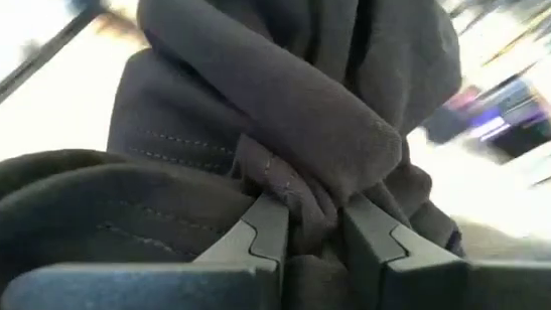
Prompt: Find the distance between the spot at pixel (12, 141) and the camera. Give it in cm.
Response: 36.5 cm

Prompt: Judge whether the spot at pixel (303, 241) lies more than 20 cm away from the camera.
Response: no

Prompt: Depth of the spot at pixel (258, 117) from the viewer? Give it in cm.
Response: 9.3 cm

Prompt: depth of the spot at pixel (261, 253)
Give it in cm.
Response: 6.1 cm

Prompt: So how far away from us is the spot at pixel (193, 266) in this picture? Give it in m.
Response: 0.035 m

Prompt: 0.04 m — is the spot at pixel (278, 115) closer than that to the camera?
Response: no

